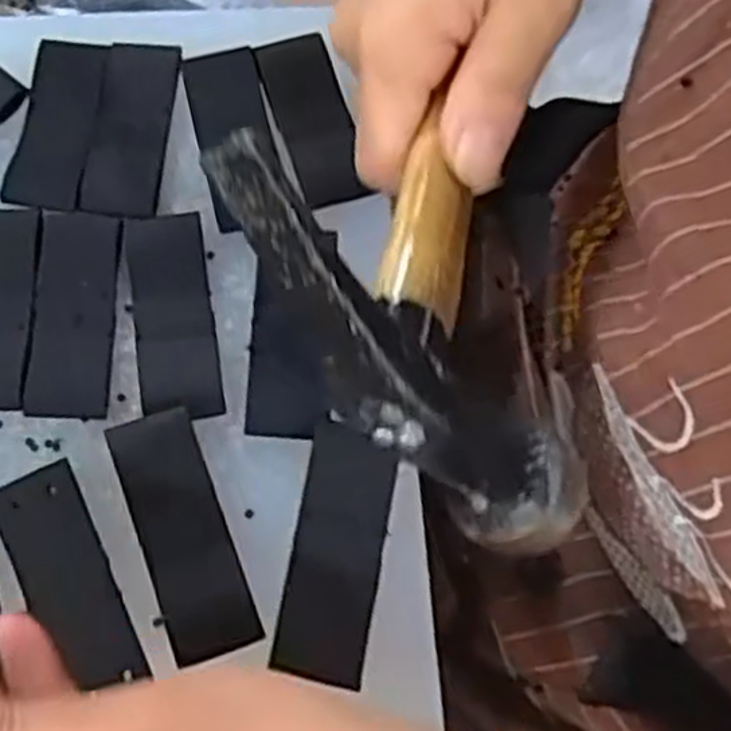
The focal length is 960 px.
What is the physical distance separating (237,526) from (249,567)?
0.039ft

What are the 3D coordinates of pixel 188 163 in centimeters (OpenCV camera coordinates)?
(-6.0, -6.9, 31.5)

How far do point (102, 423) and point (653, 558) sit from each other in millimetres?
162

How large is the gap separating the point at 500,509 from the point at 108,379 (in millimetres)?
117

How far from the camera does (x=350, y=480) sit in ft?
0.92

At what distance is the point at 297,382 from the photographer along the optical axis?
0.29m

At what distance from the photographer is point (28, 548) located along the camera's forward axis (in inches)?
10.52

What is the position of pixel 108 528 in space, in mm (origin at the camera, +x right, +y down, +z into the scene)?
(-75, 47, 278)

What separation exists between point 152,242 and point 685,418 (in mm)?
160

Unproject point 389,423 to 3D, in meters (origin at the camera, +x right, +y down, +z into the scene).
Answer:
(0.004, 0.013, 0.235)

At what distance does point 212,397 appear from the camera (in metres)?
0.29

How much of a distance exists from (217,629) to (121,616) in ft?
0.09

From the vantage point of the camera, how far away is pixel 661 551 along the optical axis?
292 millimetres

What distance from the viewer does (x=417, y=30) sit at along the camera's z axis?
0.26 meters

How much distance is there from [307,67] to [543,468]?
0.16 meters

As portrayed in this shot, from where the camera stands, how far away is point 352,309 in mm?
217

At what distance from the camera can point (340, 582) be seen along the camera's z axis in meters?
0.28

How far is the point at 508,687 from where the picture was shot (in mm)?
373
